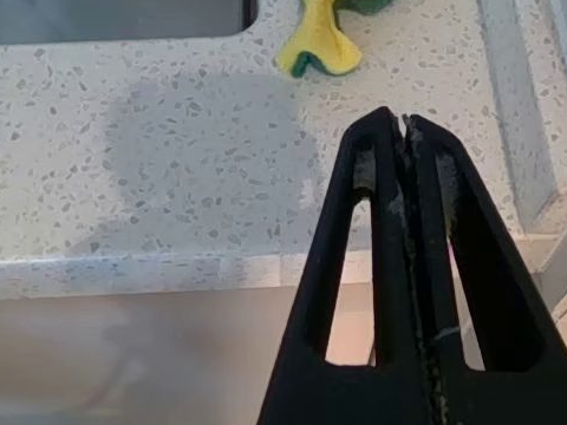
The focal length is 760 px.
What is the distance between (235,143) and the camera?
313mm

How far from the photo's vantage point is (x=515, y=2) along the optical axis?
11.64 inches

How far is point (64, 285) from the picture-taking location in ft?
1.001

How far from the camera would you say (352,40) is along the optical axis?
334mm

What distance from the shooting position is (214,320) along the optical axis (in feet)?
1.155

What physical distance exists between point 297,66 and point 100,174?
0.091 m

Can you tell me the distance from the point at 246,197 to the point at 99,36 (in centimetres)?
36.1

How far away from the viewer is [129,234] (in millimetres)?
297

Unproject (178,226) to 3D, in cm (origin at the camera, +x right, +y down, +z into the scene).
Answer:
(-4.0, 0.5, 29.8)

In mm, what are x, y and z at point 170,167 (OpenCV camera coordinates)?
(-45, -18, 309)

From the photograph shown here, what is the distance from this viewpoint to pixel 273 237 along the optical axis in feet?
0.970

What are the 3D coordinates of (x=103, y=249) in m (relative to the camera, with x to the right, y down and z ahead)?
(-0.068, 0.014, 0.295)

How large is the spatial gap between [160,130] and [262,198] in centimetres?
5.3

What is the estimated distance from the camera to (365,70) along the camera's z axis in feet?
1.077

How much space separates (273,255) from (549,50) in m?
0.132

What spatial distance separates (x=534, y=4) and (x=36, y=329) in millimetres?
259

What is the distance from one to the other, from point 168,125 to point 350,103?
76 millimetres

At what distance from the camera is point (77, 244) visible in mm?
296
